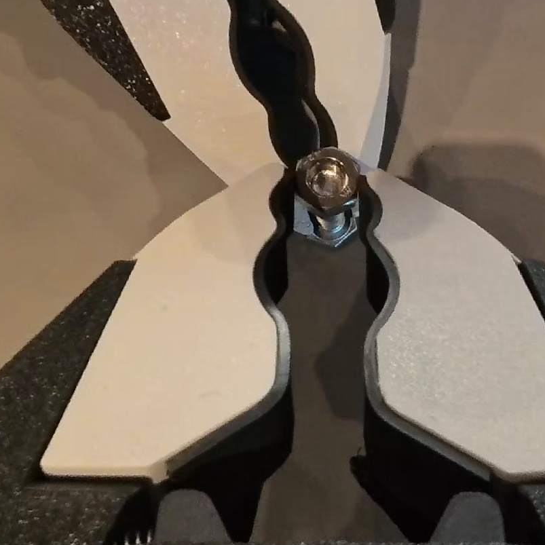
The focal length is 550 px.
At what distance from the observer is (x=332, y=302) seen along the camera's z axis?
0.178 m

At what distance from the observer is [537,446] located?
64 millimetres

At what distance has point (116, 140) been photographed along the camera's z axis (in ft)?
0.651

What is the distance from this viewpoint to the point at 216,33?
0.135 meters

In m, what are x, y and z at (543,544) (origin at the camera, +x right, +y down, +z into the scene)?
(0.029, 0.028, 0.058)

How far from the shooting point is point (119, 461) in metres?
0.068

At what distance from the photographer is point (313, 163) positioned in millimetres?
143

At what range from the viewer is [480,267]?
9.0 cm

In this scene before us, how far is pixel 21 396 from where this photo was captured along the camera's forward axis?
77 mm

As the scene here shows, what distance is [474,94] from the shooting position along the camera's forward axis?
0.613 feet
